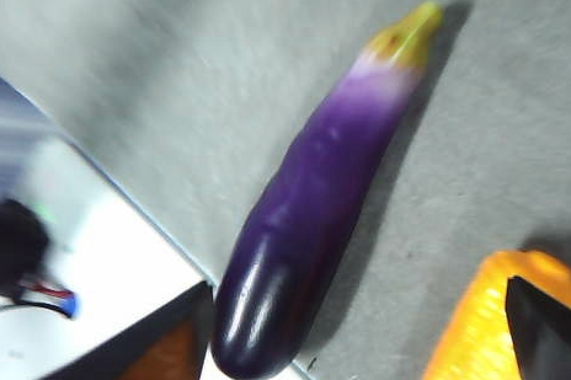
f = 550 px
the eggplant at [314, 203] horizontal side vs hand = left
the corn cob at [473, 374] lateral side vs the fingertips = right
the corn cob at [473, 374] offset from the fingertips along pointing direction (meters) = 0.05
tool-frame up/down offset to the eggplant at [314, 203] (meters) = down 0.04
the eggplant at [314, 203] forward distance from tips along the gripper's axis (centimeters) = 12
